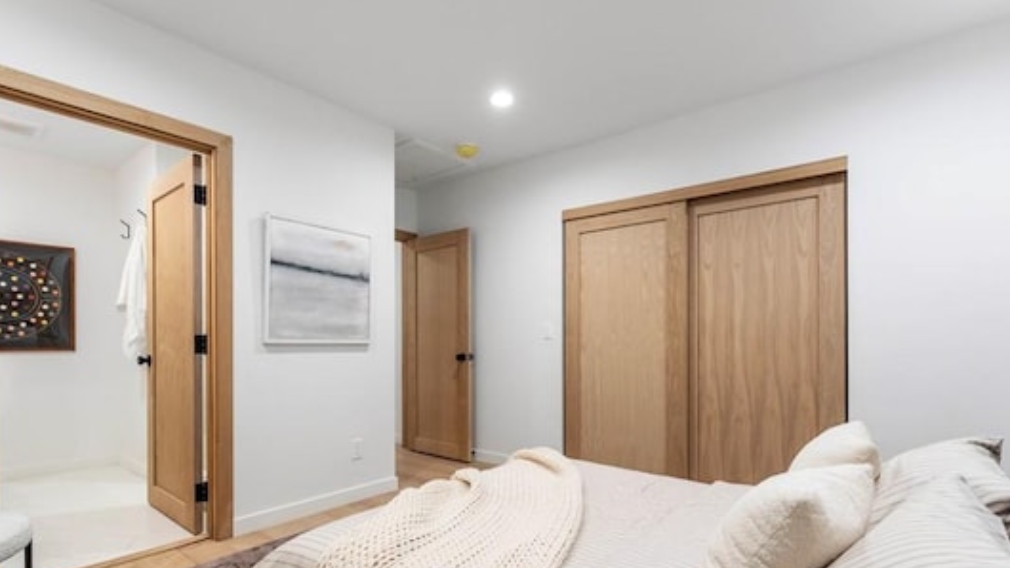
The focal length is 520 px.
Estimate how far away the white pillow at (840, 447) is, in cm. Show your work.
Edge pixels: (791, 462), (880, 464)
Physical span ≈ 24.7 cm
Apparent span = √((880 − 791)² + (464 − 462)²) = 89 px
Distance = focal length × physical span / apparent span = 520 × 24.7 / 89 = 144.3 cm
